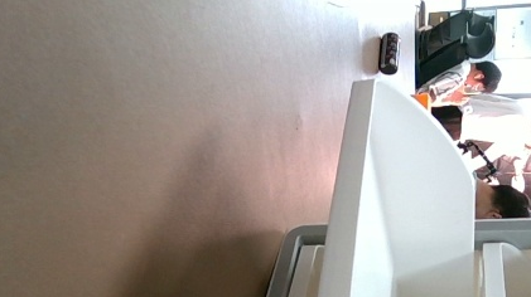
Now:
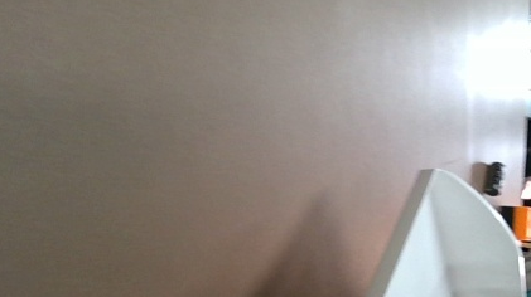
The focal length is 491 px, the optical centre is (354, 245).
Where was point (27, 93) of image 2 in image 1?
out of view
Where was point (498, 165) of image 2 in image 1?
[393, 36]
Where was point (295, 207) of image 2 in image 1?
out of view
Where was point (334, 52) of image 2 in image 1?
out of view
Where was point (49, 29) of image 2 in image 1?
out of view
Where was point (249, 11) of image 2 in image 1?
out of view
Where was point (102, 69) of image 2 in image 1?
out of view
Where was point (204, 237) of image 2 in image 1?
out of view
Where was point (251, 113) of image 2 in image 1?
out of view
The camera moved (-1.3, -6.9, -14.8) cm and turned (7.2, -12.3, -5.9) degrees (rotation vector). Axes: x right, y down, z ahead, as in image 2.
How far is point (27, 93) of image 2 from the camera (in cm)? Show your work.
Match in image 1: out of view, so can't triangulate
Depth by eye ≈ 15.4 cm
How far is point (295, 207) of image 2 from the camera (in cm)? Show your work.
Match in image 1: out of view, so can't triangulate
Depth by eye ≈ 30.9 cm
